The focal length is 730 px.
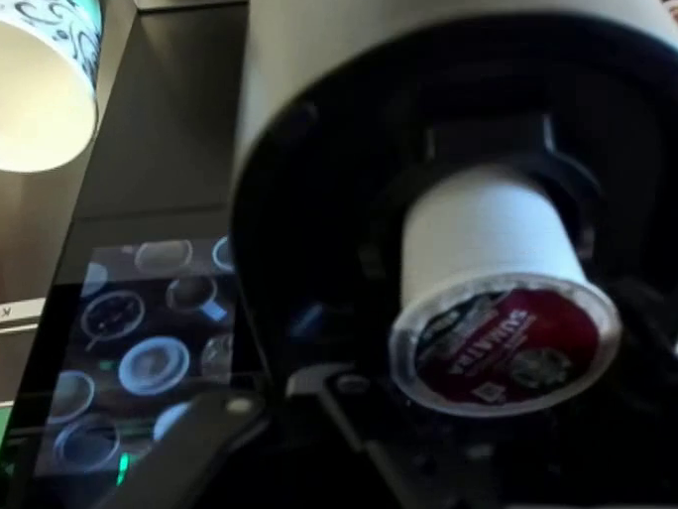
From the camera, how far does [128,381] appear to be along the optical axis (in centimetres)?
22.9

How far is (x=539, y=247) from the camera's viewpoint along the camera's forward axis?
0.136 m

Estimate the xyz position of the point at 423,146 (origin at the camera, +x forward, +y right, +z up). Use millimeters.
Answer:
(152, 18, 23)

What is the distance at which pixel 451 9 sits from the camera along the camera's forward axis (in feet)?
0.437

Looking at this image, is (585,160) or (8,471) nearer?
(585,160)

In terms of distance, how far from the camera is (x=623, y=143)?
6.15 inches

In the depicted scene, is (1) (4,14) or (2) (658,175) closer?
(2) (658,175)

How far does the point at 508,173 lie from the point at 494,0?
36mm

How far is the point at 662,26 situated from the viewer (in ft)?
0.463

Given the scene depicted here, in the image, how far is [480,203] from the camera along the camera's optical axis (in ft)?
0.477

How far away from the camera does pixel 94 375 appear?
23.2 centimetres

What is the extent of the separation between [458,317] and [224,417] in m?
0.050

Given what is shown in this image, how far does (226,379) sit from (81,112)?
0.191 metres

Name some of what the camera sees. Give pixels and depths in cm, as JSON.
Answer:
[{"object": "coffee pod", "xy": [487, 239], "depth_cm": 13.7}, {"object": "coffee maker chamber", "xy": [340, 174], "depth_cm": 15.6}]

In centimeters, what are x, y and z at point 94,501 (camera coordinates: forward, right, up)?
(20.3, -6.8, -6.9)

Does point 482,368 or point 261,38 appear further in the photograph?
point 261,38

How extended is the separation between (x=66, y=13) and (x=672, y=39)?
0.300m

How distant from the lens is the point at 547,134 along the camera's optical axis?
149 millimetres
